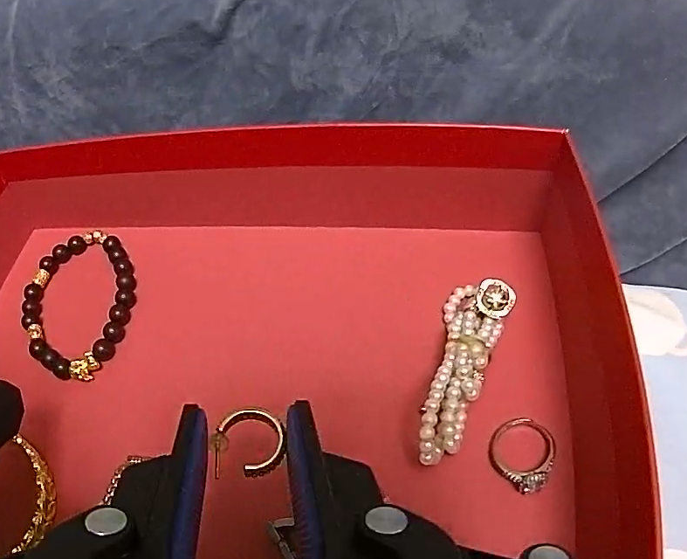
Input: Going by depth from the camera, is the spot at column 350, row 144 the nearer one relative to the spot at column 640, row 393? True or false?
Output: false
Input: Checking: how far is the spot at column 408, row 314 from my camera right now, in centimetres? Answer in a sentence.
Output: The camera is separated from the spot at column 408, row 314 by 18.7 centimetres.
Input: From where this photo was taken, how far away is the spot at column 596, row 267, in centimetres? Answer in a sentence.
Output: The camera is separated from the spot at column 596, row 267 by 14.5 centimetres.
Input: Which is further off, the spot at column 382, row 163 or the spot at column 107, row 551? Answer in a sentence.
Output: Between the spot at column 382, row 163 and the spot at column 107, row 551, the one lying at greater depth is the spot at column 382, row 163.
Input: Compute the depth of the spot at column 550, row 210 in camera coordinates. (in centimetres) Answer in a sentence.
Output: The camera is separated from the spot at column 550, row 210 by 19.0 centimetres.
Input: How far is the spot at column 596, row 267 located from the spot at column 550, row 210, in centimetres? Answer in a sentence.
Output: distance from the spot at column 596, row 267 to the spot at column 550, row 210 is roughly 5.0 centimetres
